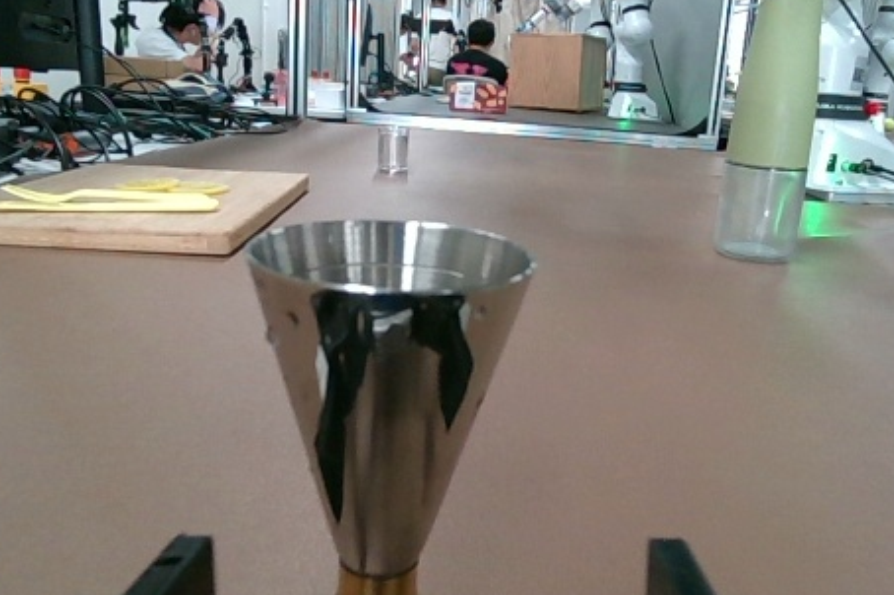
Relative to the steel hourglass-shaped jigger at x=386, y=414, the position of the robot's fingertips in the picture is lower.
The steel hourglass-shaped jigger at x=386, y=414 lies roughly 5.2 centimeters from the fingertips.
